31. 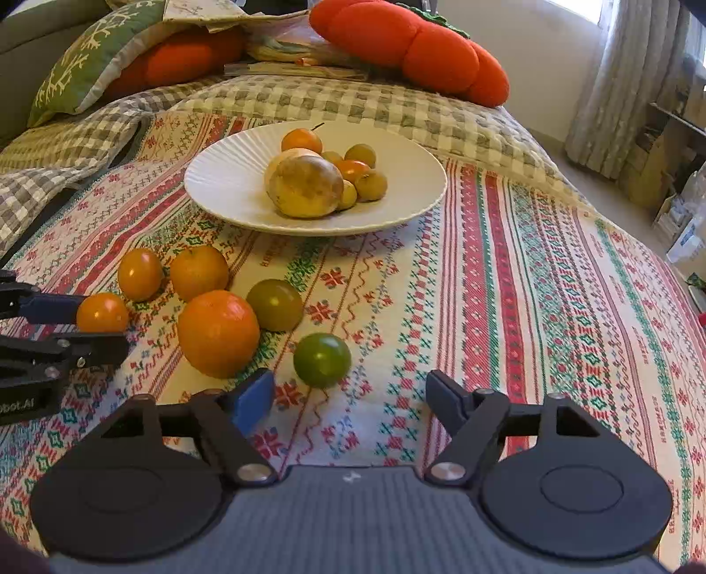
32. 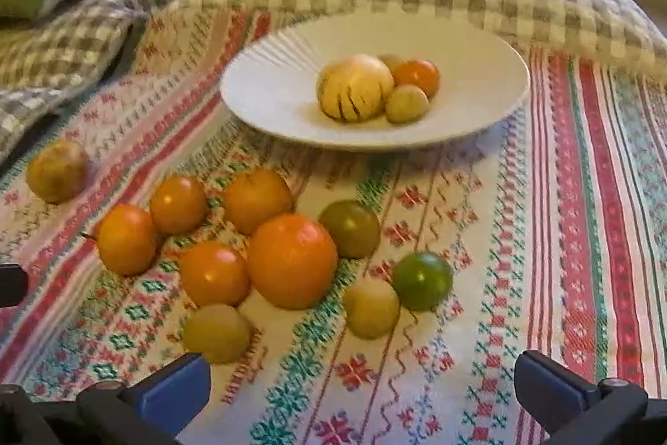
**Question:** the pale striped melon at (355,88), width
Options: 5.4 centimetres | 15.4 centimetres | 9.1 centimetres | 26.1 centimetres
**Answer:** 5.4 centimetres

